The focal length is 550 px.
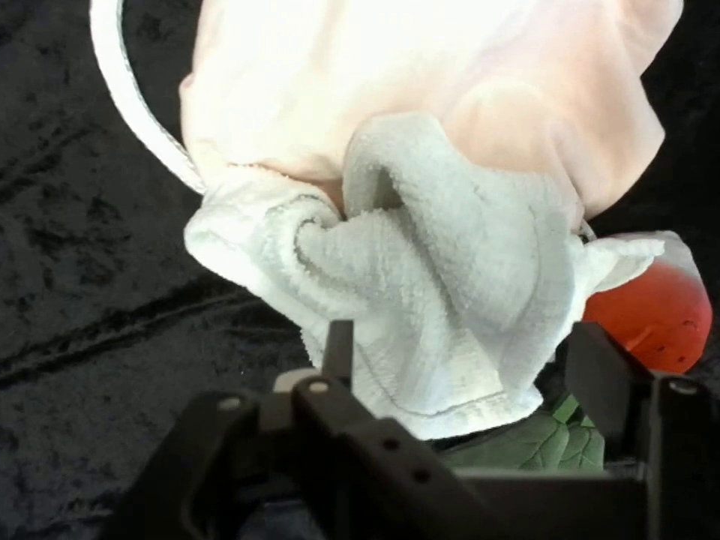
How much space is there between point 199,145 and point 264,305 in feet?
0.378

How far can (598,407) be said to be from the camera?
0.148 metres

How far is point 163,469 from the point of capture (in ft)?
0.306

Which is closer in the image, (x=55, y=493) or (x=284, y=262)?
(x=284, y=262)

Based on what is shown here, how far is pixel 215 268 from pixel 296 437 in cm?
13.3

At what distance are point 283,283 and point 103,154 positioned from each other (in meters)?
0.147

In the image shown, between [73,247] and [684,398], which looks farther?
[73,247]

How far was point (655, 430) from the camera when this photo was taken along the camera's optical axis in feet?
0.329

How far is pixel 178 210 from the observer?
0.308m

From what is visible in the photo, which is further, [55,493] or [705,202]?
[55,493]

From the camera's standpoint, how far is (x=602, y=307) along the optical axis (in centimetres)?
27.5

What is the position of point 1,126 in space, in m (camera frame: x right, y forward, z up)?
(-0.188, 0.290, 0.075)

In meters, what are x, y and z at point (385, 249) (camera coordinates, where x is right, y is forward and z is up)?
(0.009, 0.204, 0.008)

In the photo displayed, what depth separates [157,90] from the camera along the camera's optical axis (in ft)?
0.937

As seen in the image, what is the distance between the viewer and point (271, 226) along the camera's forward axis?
0.220 meters

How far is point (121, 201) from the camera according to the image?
0.305 m

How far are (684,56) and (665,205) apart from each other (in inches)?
3.16

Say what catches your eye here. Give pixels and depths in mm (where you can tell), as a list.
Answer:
- peach cloth [301, 90]: 233 mm
- white cord [136, 106]
